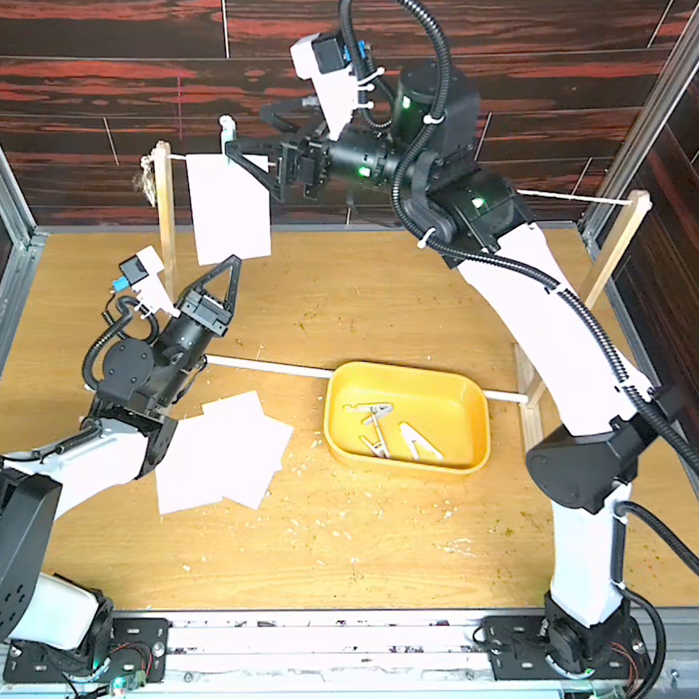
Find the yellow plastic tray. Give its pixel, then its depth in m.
(392, 416), 0.961 m
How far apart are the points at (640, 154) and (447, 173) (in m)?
0.772
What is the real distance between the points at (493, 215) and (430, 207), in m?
0.053
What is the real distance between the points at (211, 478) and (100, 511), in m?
0.166
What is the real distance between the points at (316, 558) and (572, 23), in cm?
88.6
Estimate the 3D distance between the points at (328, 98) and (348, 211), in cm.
68.8
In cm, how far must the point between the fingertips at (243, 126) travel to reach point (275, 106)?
4.8
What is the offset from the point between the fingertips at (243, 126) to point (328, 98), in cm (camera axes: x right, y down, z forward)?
8.3, -0.6, -7.3
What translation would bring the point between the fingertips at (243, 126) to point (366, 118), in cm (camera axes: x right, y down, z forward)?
12.0, 0.8, -5.7
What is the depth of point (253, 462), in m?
0.912
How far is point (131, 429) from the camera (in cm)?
64.8
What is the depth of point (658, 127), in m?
1.038
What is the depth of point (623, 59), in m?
0.957
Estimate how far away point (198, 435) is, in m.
0.945
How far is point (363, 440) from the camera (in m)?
0.918
